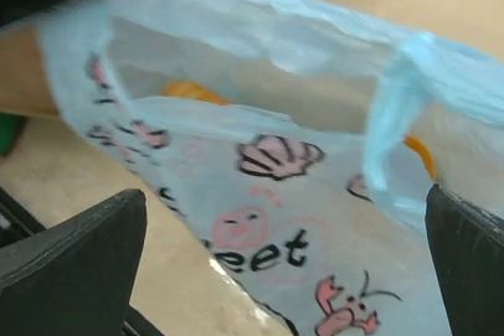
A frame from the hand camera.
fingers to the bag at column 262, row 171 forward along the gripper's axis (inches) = 3.3
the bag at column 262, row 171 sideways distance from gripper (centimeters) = left: 1.3
